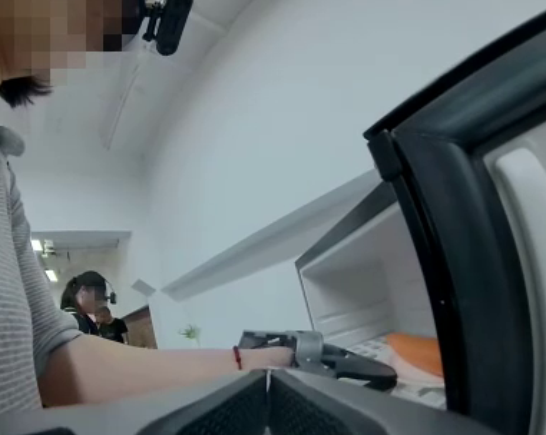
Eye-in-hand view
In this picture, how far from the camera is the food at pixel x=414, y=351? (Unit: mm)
222 millimetres
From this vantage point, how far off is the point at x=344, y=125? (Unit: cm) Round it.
79 centimetres
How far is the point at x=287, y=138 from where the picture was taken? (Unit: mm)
970 millimetres
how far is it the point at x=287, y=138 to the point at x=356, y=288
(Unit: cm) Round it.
74 centimetres
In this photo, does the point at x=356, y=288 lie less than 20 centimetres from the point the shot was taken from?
nope
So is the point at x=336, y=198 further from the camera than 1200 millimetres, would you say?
nope
